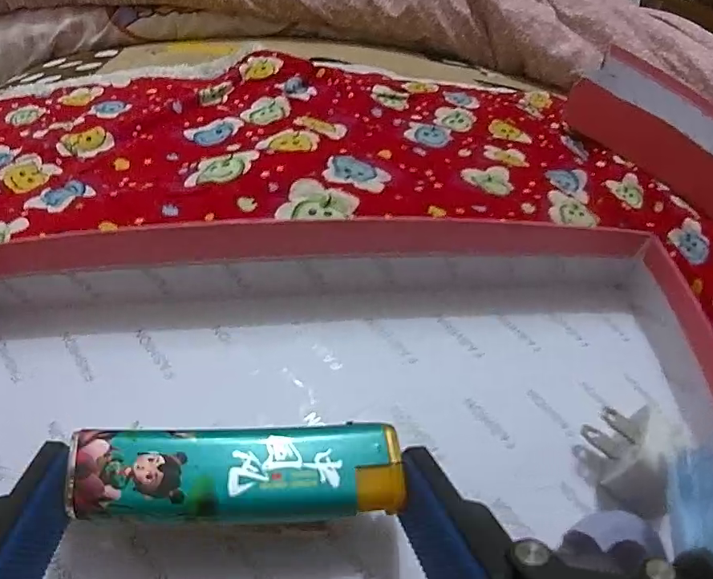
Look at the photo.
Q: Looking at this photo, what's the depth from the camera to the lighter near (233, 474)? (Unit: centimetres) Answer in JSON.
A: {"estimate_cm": 10.1}
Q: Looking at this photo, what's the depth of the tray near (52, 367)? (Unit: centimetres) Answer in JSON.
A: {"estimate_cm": 13.6}
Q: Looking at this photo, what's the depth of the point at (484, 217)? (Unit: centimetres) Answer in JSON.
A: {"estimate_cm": 25.2}
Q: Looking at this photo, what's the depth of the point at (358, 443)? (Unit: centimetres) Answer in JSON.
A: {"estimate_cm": 11.2}
